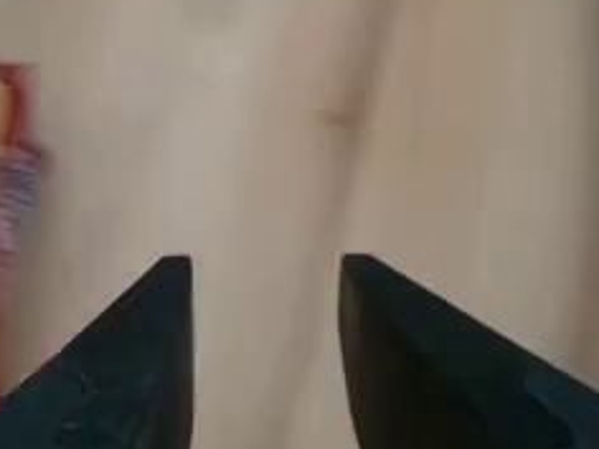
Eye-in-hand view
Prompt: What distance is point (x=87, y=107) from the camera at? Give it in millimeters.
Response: 262 mm

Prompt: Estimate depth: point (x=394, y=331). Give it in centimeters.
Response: 8.6 cm

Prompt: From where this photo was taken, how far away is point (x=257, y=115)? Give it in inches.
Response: 10.5 in

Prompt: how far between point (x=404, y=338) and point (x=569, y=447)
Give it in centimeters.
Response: 2.2 cm

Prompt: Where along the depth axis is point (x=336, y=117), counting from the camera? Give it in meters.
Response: 0.267 m

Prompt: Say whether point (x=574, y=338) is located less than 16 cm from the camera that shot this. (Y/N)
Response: N

